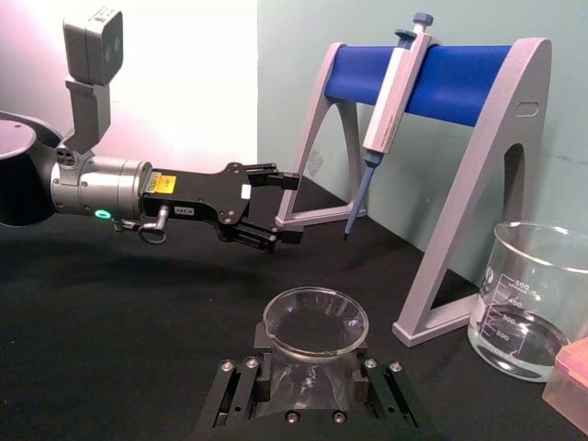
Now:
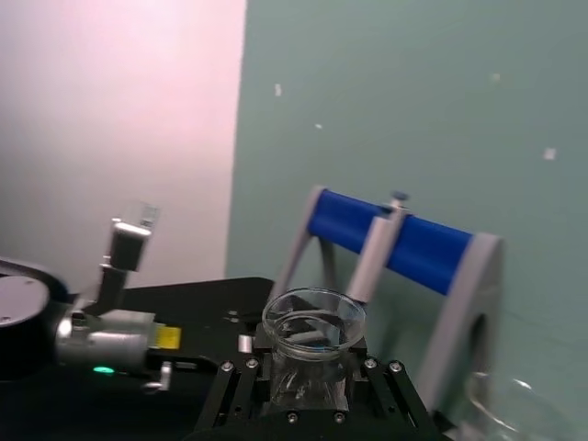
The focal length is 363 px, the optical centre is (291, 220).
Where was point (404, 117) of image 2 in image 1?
out of view
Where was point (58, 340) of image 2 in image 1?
[52, 183]
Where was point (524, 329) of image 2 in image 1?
[573, 172]
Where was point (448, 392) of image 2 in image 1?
[480, 259]
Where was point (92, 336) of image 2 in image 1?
[84, 177]
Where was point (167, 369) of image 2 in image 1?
[164, 212]
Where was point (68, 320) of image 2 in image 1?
[56, 159]
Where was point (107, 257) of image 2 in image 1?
[68, 67]
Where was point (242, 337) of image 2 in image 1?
[242, 186]
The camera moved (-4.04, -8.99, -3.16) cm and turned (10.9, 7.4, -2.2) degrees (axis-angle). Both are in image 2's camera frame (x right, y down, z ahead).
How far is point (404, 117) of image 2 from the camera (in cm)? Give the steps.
In image 1: out of view, so can't triangulate
Depth ~ 53.7 cm
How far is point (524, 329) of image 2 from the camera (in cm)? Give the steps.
In image 1: (573, 172)
Lens distortion: small
Without the rotation = (573, 172) rotated by (-10.9, -7.4, 2.2) degrees = (504, 252)
Parallax in y = 252 - 329 = -77 px
Pixels from centre = 252 - 220 = 32 px
Depth = (focal length * move down - pixels from centre * move ahead) / parallax = (363 * (-8.99) - 32 * (-3.16)) / (-77) = (-3263.37 - (-101.12)) / (-77) = -3162.25 / (-77) = 41.1 cm
